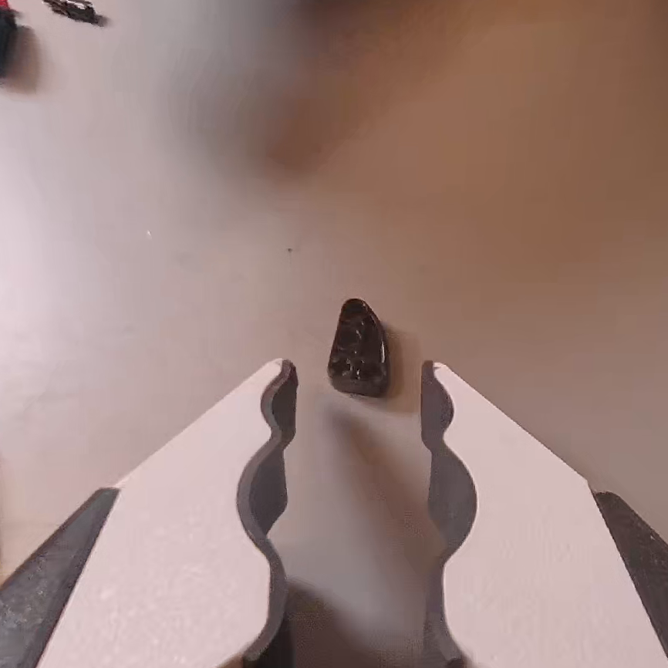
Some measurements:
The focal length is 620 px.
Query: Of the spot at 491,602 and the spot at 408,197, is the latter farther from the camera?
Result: yes
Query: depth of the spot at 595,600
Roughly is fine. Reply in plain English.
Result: Maybe 3 in.
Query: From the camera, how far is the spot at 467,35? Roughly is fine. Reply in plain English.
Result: It's 8 in away.
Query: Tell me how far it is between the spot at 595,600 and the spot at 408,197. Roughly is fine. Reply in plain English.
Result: It's about 5 in.
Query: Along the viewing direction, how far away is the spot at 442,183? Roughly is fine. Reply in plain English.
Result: It's 7 in away.
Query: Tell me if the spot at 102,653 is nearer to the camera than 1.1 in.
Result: no
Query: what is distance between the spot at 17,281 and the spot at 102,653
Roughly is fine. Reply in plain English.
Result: Estimated: 6 in.
